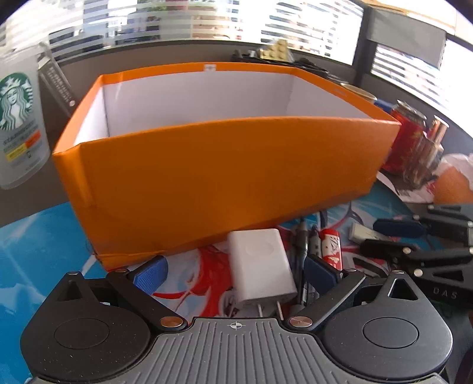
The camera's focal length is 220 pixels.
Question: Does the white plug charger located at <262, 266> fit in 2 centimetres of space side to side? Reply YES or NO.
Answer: NO

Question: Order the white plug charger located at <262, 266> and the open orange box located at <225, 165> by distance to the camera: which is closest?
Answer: open orange box

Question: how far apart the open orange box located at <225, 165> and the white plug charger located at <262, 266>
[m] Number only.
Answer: 0.069

